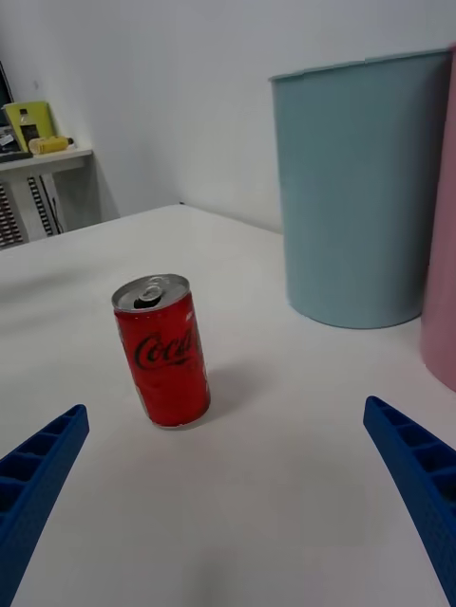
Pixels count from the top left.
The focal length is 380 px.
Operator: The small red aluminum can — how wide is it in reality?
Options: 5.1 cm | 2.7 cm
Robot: 5.1 cm
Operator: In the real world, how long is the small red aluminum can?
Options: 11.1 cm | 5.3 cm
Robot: 11.1 cm
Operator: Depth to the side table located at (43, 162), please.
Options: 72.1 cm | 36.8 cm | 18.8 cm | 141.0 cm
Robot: 141.0 cm
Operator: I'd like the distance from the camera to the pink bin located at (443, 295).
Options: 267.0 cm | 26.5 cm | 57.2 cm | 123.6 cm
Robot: 26.5 cm
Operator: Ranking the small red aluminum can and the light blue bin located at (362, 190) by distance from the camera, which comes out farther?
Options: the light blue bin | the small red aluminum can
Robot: the light blue bin
